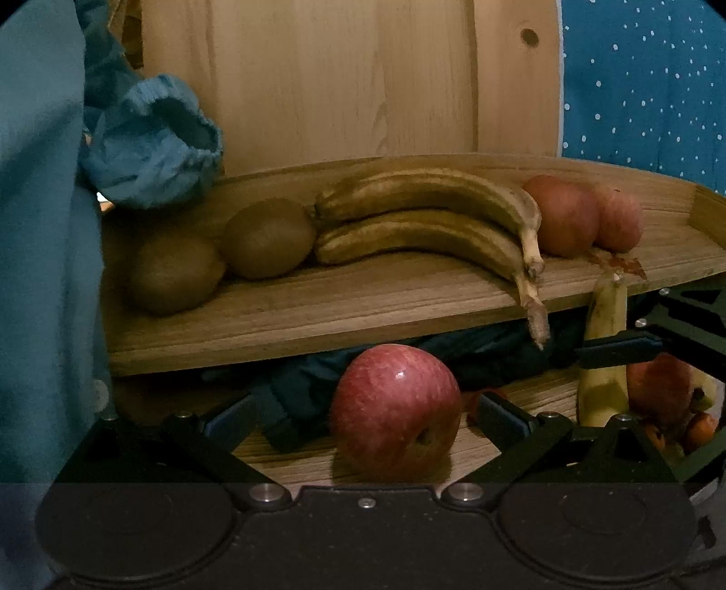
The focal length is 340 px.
Looking through the camera, the bananas near (x=427, y=223) is about 22 centimeters away.
Relative to the camera, the red apple near (x=396, y=412) sits at a depth of 14 centimeters.
The z-distance from the camera to the wooden shelf near (x=318, y=313) is 19 centimeters.
The distance from the red apple near (x=396, y=412) to the bananas near (x=427, y=223) is 14 centimeters.
Measured from the camera, the spot at (x=451, y=416) is 15 centimeters away.
